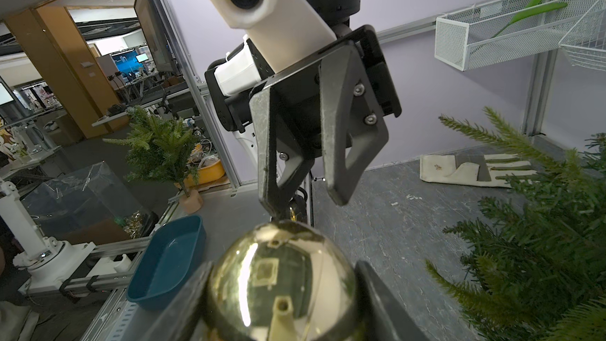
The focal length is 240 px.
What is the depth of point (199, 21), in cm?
69.0
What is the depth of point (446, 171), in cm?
68.1
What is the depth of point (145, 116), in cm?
73.3
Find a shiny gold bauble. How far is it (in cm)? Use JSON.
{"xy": [282, 292], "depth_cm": 6.8}
